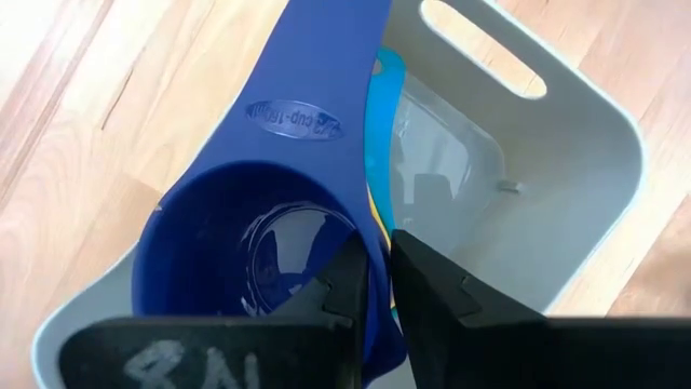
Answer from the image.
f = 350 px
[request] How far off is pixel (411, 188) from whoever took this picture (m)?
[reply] 0.193 m or so.
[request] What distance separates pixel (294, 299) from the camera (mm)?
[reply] The depth is 66 mm.
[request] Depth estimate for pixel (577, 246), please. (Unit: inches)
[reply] Close to 4.8 in.
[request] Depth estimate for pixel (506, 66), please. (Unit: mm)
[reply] Depth: 191 mm.
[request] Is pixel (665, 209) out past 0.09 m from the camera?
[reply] Yes.
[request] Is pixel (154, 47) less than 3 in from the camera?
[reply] No.
